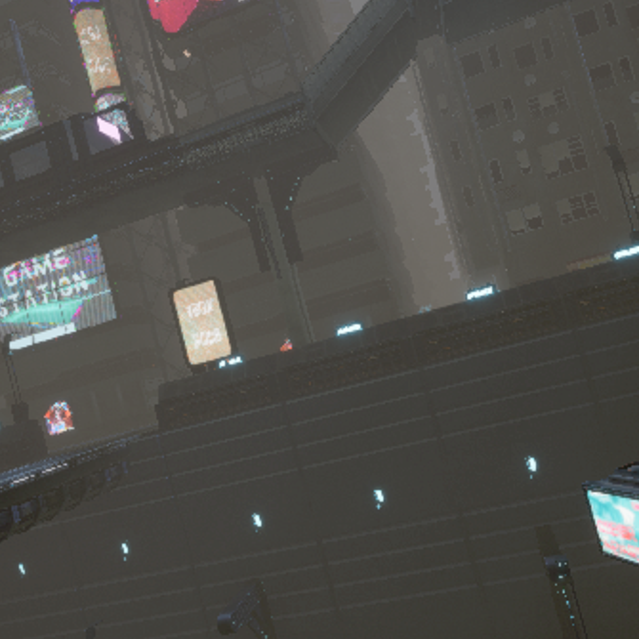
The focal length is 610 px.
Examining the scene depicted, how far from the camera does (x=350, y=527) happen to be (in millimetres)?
25304

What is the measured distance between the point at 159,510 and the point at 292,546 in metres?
6.29

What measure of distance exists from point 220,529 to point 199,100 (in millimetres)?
27045

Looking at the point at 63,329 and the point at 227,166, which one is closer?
the point at 227,166

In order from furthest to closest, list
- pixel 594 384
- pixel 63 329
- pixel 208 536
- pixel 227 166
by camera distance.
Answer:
1. pixel 63 329
2. pixel 227 166
3. pixel 208 536
4. pixel 594 384

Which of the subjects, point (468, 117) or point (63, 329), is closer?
point (468, 117)

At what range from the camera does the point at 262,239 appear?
2986cm

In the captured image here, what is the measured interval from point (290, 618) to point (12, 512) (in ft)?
40.4

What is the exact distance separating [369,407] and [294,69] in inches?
825

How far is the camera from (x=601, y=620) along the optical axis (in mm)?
22986

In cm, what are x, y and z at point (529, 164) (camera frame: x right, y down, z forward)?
(1123, -822, 3289)

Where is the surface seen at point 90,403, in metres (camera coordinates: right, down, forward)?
(-15.05, 5.58, 40.02)

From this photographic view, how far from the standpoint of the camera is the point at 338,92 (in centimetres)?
2640

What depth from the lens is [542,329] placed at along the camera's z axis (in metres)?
23.8

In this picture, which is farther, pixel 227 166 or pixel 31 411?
pixel 31 411

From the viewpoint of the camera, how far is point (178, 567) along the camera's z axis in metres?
27.1

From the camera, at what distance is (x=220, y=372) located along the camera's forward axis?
27.4m

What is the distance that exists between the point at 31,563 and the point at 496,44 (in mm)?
35623

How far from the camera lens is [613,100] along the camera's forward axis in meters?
31.9

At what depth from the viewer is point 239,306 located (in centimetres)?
3766

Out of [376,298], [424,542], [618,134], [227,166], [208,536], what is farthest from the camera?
[376,298]

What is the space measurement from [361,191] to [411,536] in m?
20.9

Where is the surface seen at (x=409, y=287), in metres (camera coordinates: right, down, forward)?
(6.91, -2.43, 47.13)
